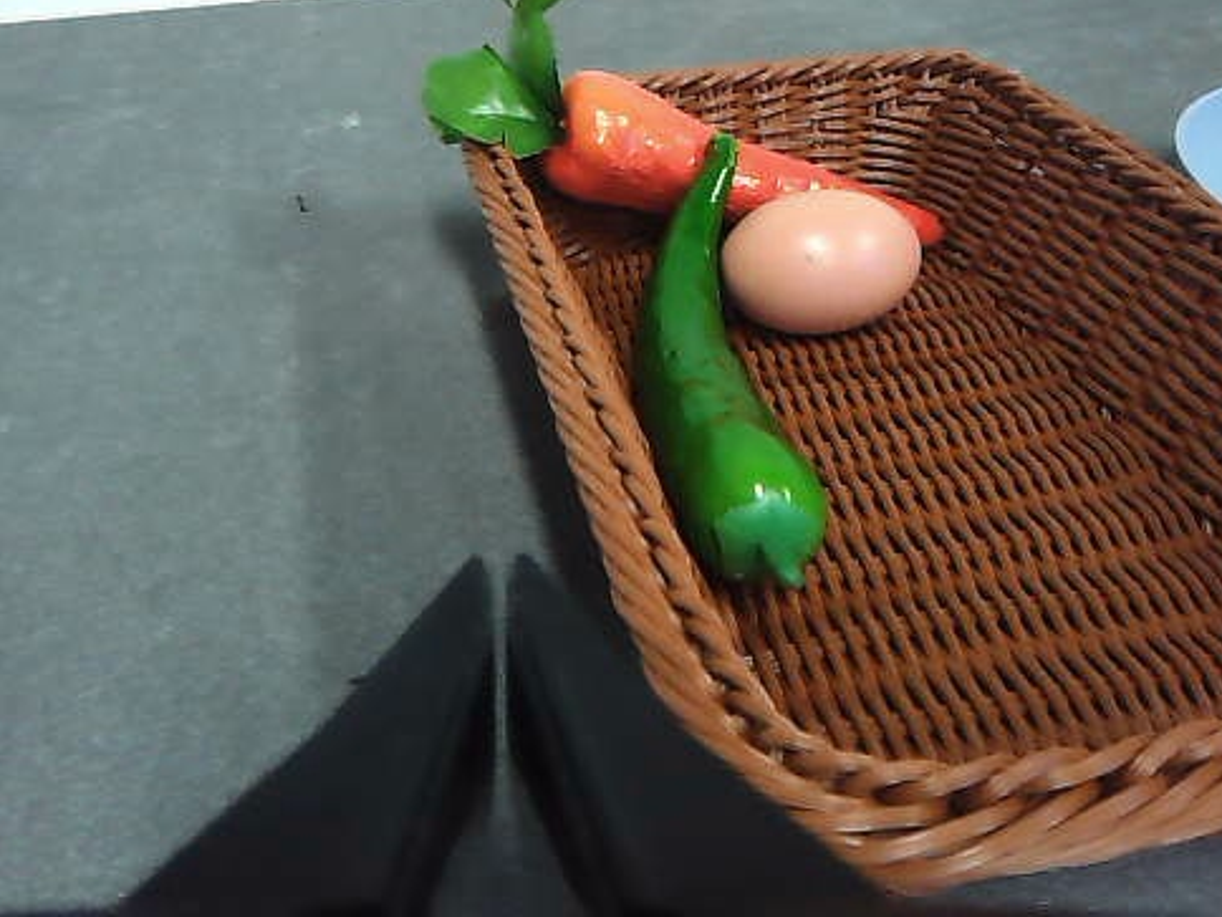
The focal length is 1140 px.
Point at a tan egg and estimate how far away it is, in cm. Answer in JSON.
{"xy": [824, 263], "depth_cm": 33.7}
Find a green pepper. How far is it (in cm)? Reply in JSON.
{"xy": [708, 390], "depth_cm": 28.9}
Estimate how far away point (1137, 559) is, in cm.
28.0
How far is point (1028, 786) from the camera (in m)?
0.168
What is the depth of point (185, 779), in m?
0.251
